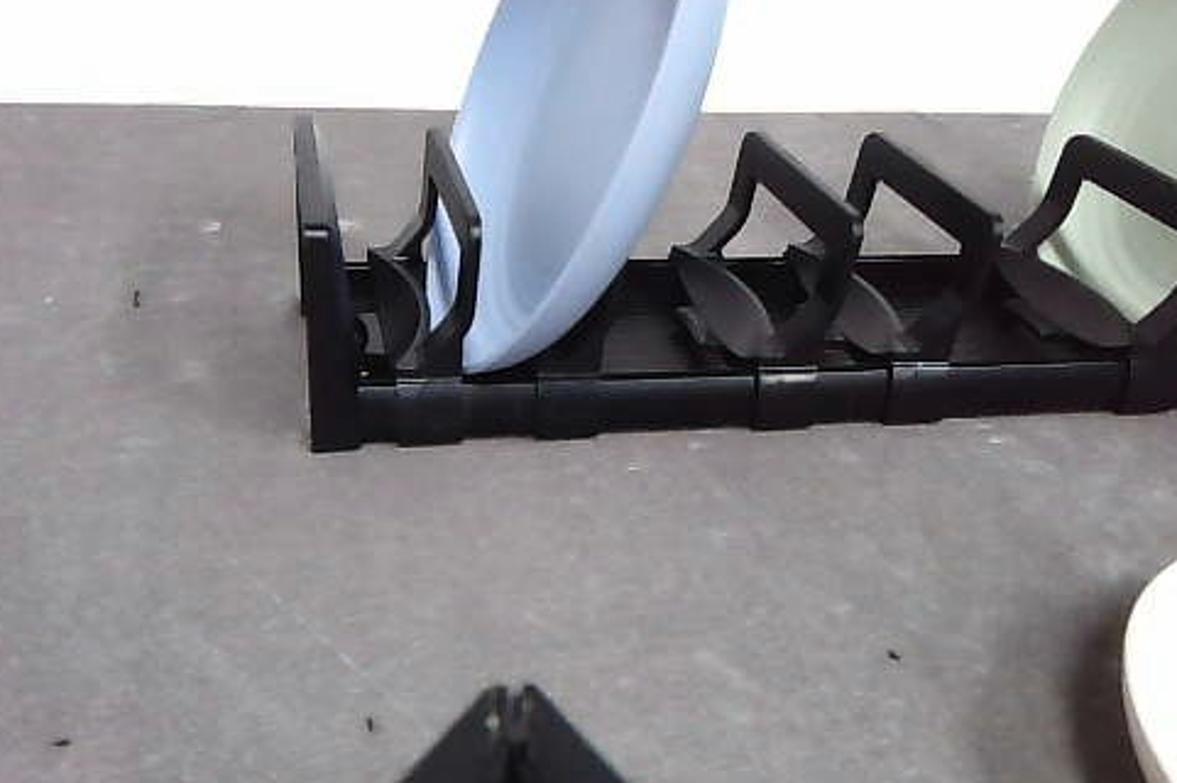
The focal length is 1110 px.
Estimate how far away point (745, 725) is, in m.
0.289
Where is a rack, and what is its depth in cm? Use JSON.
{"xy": [820, 331], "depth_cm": 40.9}
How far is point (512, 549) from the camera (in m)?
0.343
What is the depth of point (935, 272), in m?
0.513
